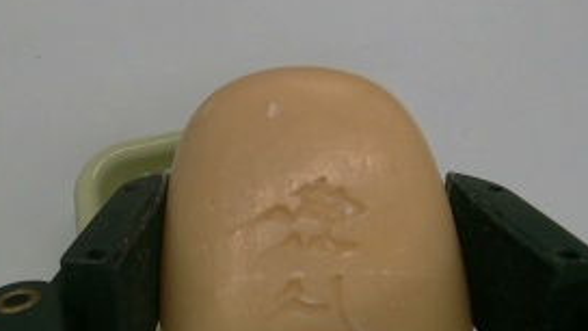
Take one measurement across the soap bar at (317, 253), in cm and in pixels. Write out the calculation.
Physical size ~ 5.1 cm
Opposite edges: (165, 253), (459, 253)
Apparent size = 459 - 165 = 294 px
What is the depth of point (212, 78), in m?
0.231
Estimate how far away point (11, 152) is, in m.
0.204
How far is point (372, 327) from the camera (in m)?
0.071
